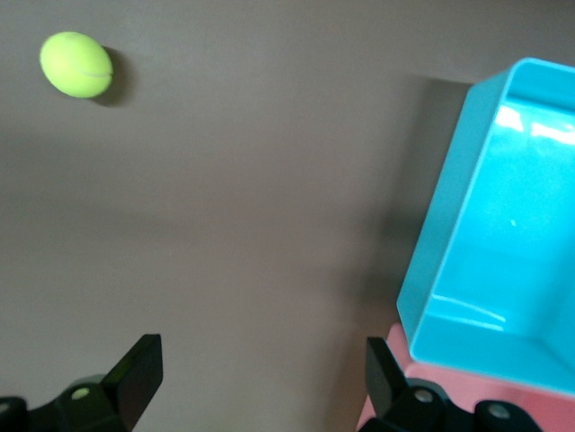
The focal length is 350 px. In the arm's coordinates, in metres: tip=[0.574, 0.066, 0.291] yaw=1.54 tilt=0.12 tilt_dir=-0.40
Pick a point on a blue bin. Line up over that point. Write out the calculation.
Blue bin: at (502, 253)
Spot straight below the gripper: (288, 211)
Offset right in the image ≈ 0.283 m
Offset up in the image ≈ -0.057 m
Image right, in the arm's axes = (cos(yaw), sin(yaw)) = (cos(1.54), sin(1.54)) = (0.031, 1.000)
Image up, in the arm's axes = (-sin(yaw), cos(yaw)) = (-1.000, 0.031)
Move = offset right × image right + offset up × image up = 0.283 × (0.031, 1.000) + (-0.057) × (-1.000, 0.031) = (0.066, 0.281) m
New position = tip + move = (0.574, 0.066) + (0.066, 0.281) = (0.640, 0.347) m
Length of the move = √(0.066² + 0.281²) = 0.289 m
Lined up before the move (within 0.02 m)? 0.289 ≥ 0.02, so no
